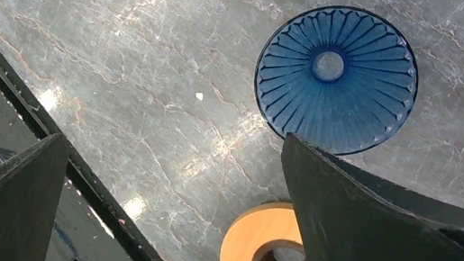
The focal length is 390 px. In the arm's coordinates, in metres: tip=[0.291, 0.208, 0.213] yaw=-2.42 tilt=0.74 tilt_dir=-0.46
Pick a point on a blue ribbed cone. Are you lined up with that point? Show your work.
Blue ribbed cone: pixel (338, 75)
Spot straight below the gripper: (250, 71)
Offset right in the picture ≈ 0.071 m
Offset up in the picture ≈ 0.000 m
Picture right, in the arm's axes = (cos(yaw), sin(yaw)) = (cos(-2.42), sin(-2.42)) = (-0.751, -0.661)
Picture up, in the arm's axes = (-sin(yaw), cos(yaw)) = (0.661, -0.751)
Move = offset right × picture right + offset up × picture up = 0.071 × (-0.751, -0.661) + 0.000 × (0.661, -0.751) = (-0.053, -0.047) m
Target = tip + move = (0.291, 0.208) + (-0.053, -0.047) = (0.238, 0.161) m
Distance to move = √((-0.053)² + (-0.047)²) = 0.071 m
Lined up (within 0.02 m)? 0.071 ≥ 0.02, so no
